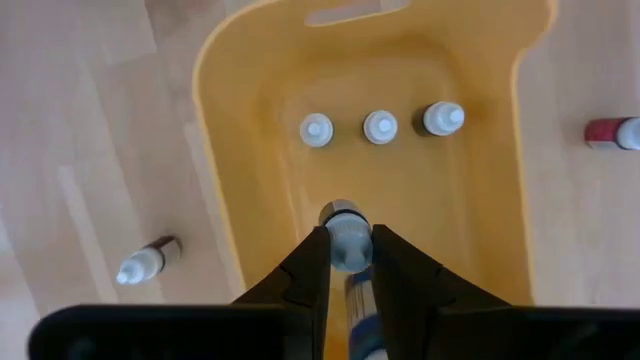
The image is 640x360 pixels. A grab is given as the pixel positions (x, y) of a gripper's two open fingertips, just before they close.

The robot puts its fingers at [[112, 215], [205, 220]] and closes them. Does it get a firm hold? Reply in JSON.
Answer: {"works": false, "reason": "misses"}

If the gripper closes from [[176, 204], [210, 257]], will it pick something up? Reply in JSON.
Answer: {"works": false, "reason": "misses"}

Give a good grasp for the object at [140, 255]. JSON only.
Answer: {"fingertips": [[142, 228], [178, 278]]}

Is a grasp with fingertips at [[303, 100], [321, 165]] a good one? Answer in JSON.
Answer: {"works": true}

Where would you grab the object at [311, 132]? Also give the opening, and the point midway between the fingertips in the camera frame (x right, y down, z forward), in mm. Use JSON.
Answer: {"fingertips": [[299, 158], [336, 103]], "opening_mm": 40, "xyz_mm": [-3, -31, 196]}

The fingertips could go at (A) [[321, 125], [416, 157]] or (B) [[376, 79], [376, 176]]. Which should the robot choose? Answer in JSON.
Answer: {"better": "B", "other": "blocked"}

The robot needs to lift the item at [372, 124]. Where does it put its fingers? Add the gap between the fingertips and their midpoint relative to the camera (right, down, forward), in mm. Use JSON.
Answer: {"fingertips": [[364, 96], [381, 161]], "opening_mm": 40, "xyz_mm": [30, -32, 194]}

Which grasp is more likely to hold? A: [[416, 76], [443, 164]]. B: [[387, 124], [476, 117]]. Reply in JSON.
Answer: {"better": "A", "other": "blocked"}

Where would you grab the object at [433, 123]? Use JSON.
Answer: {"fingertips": [[424, 88], [434, 153]]}

